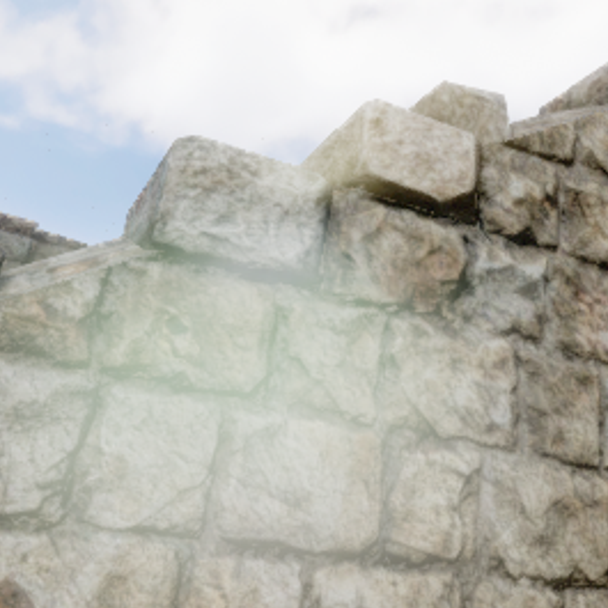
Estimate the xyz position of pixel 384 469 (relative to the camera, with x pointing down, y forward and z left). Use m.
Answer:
(0.61, 2.93, -0.31)

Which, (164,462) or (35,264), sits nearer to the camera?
(164,462)

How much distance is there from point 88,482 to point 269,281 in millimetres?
959

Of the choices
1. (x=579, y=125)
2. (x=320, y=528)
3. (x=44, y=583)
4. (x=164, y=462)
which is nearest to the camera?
(x=44, y=583)

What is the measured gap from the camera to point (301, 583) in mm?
2717

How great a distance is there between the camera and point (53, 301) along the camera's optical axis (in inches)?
99.1

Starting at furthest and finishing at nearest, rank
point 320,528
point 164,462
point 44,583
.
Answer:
point 320,528 → point 164,462 → point 44,583

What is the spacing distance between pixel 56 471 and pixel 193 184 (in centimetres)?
110

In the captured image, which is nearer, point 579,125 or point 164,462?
point 164,462

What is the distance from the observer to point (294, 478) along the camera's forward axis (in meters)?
2.78

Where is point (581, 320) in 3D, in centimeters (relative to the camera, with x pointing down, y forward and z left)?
(5, 350, -130)

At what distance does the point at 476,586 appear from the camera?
3.01m

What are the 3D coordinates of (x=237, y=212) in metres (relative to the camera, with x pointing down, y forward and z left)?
(-0.37, 2.81, 0.26)

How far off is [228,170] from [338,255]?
0.57 meters

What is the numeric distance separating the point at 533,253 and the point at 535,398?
663 millimetres

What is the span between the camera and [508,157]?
350 cm

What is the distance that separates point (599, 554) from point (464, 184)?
1.67 metres

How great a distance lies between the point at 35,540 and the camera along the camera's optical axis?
7.81 feet

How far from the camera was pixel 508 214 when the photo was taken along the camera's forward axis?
3431 mm

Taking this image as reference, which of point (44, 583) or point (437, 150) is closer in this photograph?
point (44, 583)

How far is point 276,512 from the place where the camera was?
2.72m

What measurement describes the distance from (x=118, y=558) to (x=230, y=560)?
38 centimetres

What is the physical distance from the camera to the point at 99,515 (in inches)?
97.3
